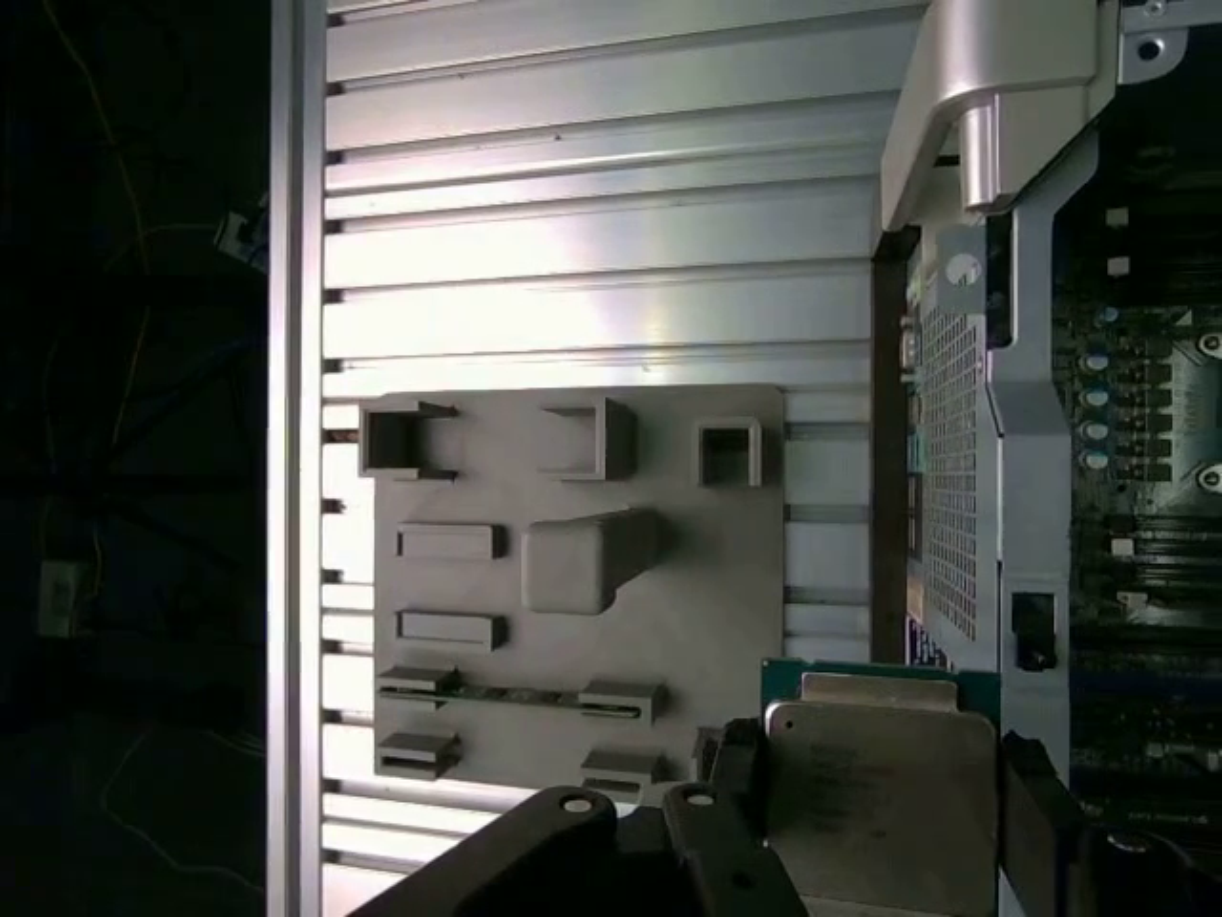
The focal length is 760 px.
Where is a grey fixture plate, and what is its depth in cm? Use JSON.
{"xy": [690, 629], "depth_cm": 37.0}
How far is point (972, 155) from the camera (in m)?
0.201
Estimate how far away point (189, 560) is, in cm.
134.5
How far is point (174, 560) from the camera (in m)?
1.353
